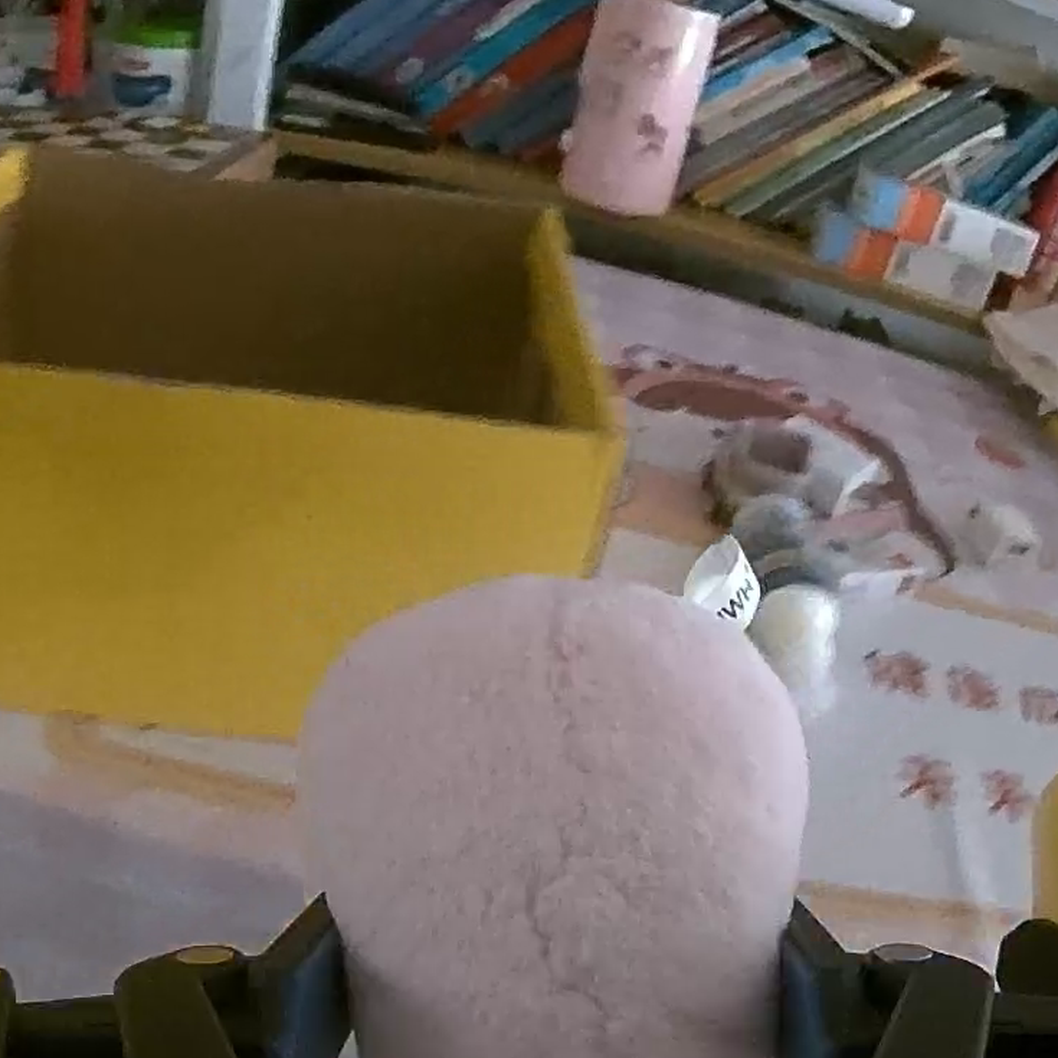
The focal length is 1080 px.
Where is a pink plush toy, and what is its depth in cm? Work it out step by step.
Position in the image: (553, 785)
Endpoints: (326, 895), (790, 897)
Size in pixels = √((790 − 326)² + (897 − 895)²) = 464 px
Physical size ≈ 5.2 cm
Depth = focal length × physical size / size in pixels = 1080 × 5.2 / 464 = 12.1 cm
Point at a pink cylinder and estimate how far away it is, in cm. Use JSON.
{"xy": [648, 51], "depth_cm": 67.7}
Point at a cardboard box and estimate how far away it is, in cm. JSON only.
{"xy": [121, 441], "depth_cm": 25.3}
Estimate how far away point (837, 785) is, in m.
0.37
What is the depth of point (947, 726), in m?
0.42
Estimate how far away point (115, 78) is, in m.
0.77
